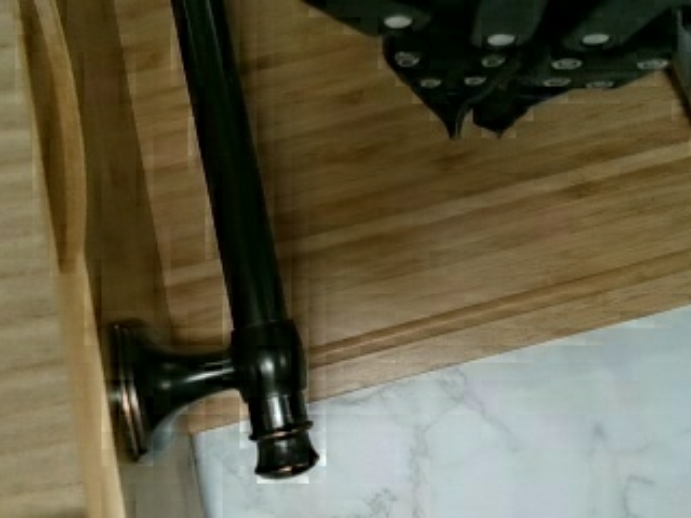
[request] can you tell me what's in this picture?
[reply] a dark metal bar with a flared mount is fixed to a piece of light brown wood, with a white marbled surface below and black gripper fingers poking in at the top.
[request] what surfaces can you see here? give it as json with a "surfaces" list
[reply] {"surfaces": ["light brown wood with visible grain", "white marbled surface with grey veins"]}
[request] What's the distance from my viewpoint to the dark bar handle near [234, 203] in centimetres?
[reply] 26.1 centimeters.
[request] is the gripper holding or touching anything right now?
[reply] no, it doesn't look like it's holding anything.
